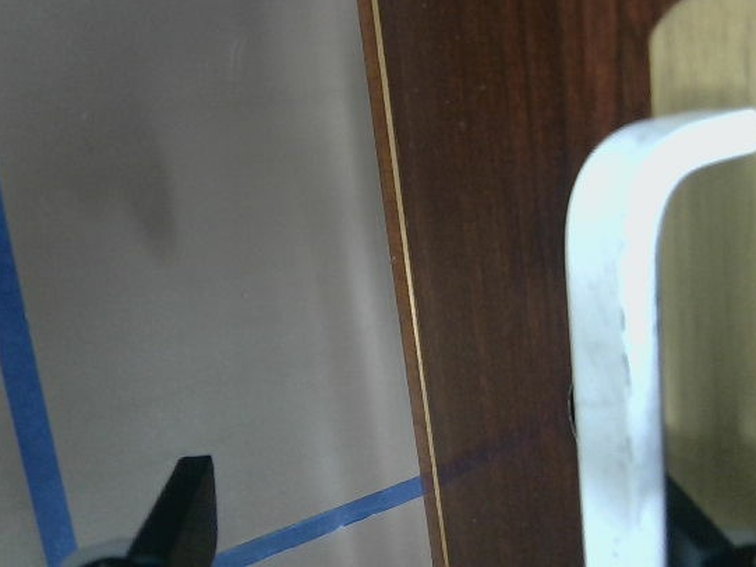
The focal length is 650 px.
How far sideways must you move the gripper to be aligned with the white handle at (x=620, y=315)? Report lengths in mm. 34 mm to the right.
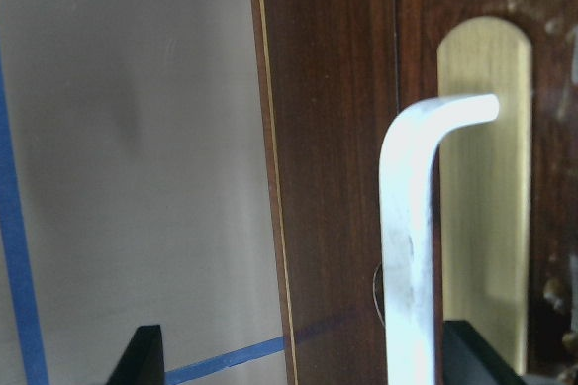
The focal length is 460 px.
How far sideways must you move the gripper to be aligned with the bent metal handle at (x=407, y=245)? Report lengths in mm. 27 mm to the right.
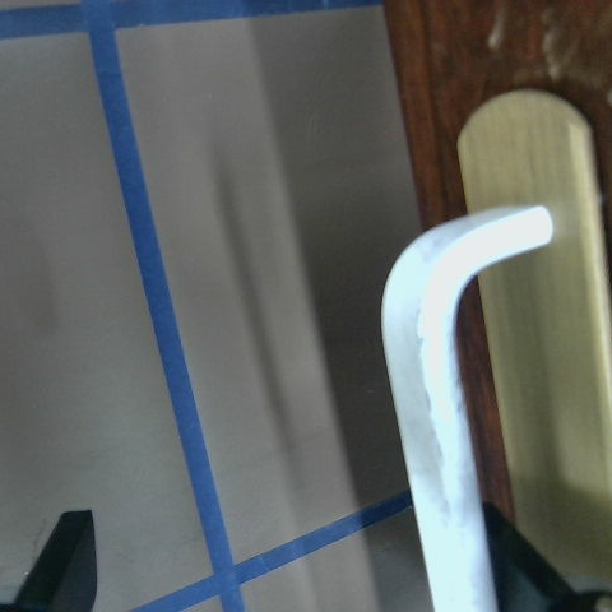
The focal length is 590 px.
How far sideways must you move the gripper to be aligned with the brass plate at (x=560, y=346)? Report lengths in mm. 65 mm to the right.
